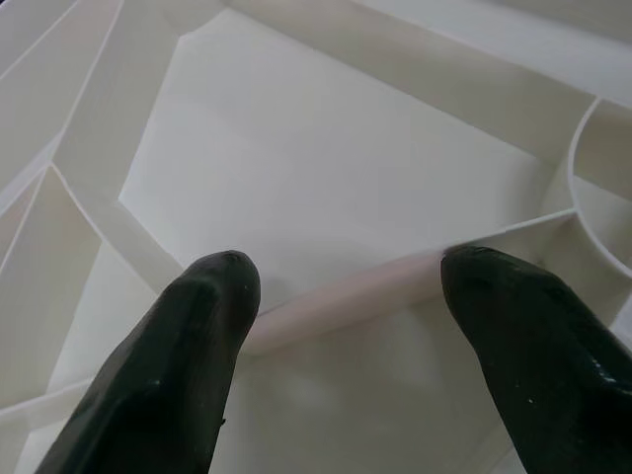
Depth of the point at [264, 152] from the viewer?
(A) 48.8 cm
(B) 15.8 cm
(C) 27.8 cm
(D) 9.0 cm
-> (B)
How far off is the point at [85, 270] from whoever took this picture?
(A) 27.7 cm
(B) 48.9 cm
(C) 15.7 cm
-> (C)
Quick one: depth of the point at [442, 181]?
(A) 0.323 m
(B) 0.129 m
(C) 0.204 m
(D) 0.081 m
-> (B)
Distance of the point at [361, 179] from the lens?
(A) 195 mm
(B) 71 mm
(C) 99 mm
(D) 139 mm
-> (D)
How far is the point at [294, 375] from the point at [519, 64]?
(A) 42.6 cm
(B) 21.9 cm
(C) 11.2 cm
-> (C)
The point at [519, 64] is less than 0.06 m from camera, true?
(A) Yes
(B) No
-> (B)
